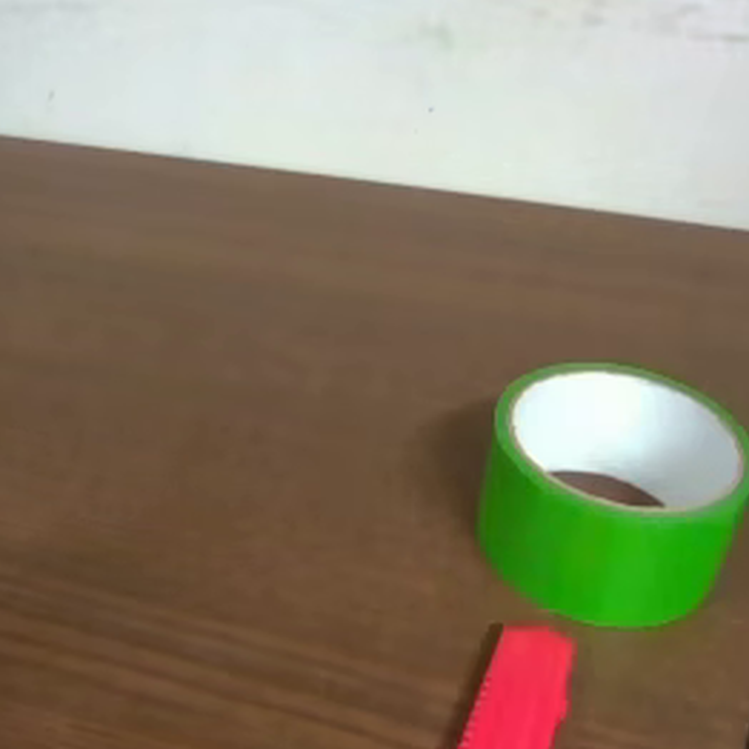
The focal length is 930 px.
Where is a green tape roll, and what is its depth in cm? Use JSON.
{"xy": [616, 564], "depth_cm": 30.2}
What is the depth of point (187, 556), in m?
0.34
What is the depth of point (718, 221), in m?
0.59
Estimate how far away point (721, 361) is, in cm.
46.1
